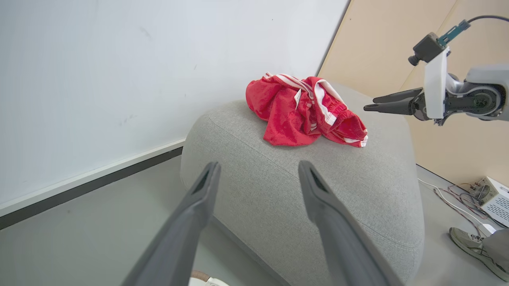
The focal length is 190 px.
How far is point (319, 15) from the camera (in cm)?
109.8
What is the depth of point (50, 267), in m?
0.387
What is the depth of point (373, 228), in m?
0.319
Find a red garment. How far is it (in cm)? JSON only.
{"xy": [301, 105], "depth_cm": 37.9}
